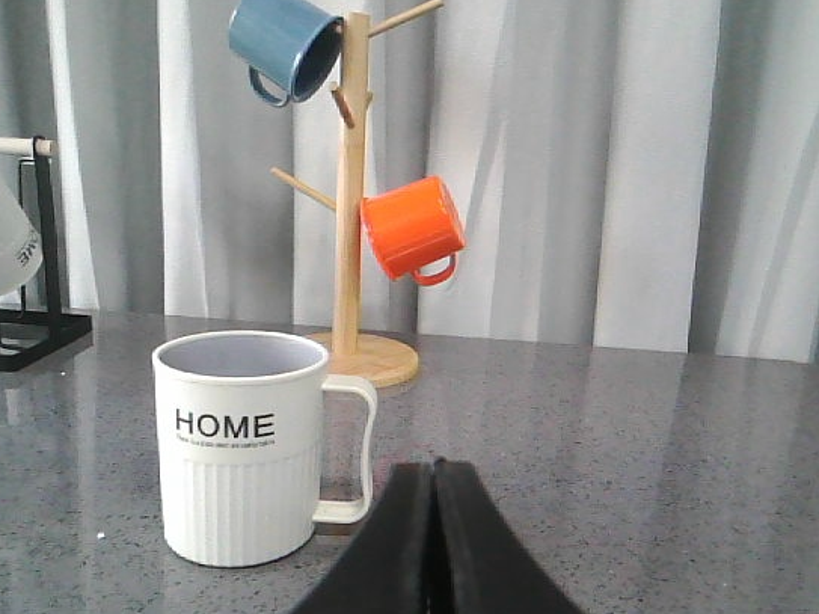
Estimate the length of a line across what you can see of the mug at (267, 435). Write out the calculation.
Actual size ≈ 11.9 cm
Edge pixels: (262, 331), (275, 560)
Size in pixels = √((275 - 262)² + (560 - 331)²) = 229 px
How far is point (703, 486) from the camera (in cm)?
47.2
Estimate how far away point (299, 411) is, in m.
0.34
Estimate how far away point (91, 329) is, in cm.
70.8
